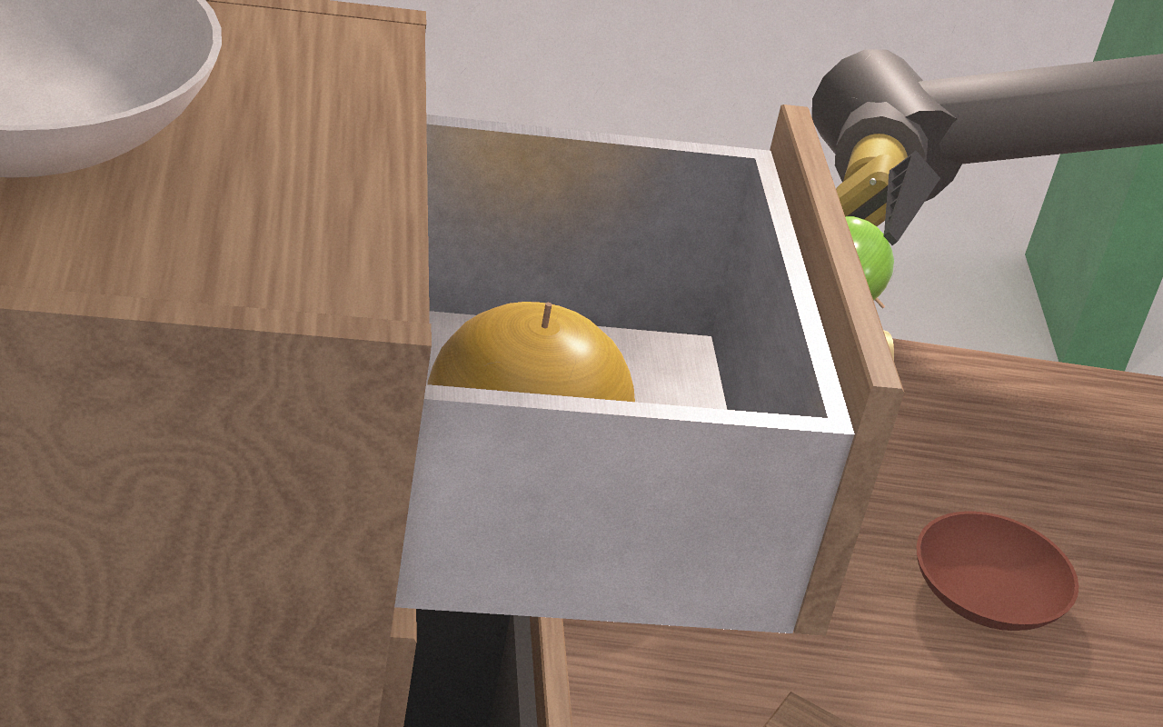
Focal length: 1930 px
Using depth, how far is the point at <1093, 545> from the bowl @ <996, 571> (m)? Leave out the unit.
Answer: 0.10
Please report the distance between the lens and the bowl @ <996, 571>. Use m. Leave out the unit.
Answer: 1.41
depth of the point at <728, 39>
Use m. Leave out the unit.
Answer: 3.59
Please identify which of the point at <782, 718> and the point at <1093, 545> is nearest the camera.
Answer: point at <782, 718>
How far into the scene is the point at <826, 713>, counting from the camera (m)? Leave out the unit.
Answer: 1.22
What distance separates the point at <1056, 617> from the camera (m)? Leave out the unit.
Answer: 1.34
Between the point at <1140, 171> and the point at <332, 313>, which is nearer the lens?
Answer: point at <332, 313>
